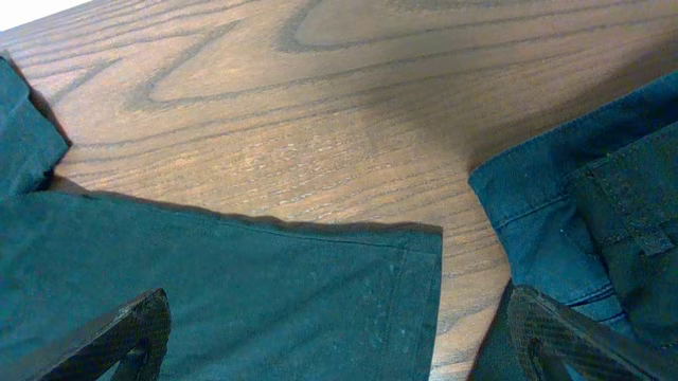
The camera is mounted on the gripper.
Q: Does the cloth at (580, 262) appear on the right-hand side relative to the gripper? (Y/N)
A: Y
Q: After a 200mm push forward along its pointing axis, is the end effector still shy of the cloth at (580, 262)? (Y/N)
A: N
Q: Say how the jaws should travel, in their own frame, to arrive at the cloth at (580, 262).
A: 132mm right; 42mm down; 80mm forward
